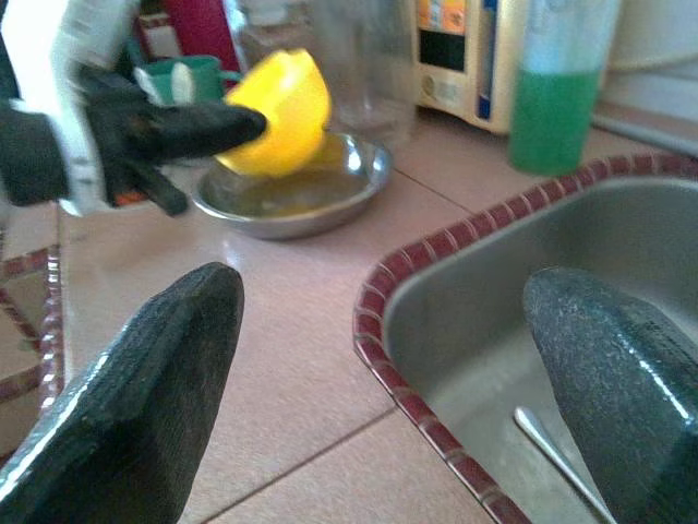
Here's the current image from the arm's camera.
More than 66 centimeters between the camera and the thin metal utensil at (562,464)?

no

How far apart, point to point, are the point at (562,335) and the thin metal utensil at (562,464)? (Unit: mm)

Approximately 301 millimeters.

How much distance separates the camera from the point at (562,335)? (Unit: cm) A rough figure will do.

Around 8 centimeters.

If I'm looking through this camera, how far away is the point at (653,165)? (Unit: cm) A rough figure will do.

The depth is 36 centimeters.

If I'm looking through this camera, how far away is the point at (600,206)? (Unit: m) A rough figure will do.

Around 0.37 meters.

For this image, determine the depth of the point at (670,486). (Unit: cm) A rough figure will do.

Its depth is about 6 centimeters.

